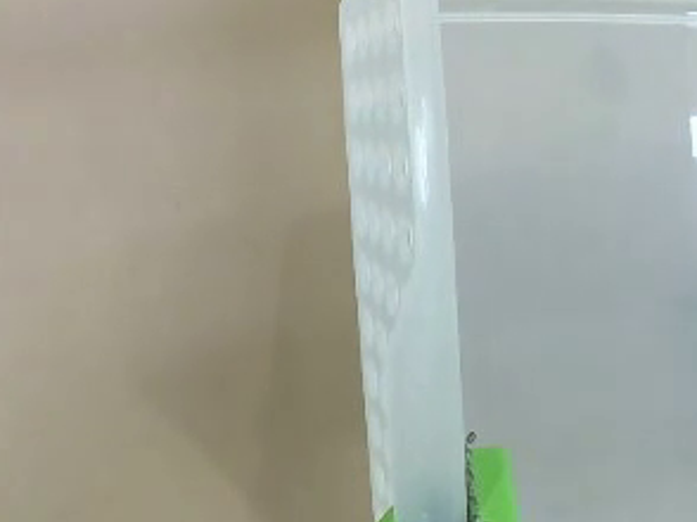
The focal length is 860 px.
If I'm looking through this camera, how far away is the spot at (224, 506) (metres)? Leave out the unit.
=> 0.249
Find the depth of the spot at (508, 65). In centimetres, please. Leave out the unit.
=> 22.9
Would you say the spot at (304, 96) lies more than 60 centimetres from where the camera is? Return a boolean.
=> False
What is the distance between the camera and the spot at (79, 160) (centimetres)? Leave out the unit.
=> 22.7
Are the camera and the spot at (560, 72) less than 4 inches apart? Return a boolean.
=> False
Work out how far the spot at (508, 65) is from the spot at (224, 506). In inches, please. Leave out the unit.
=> 6.0
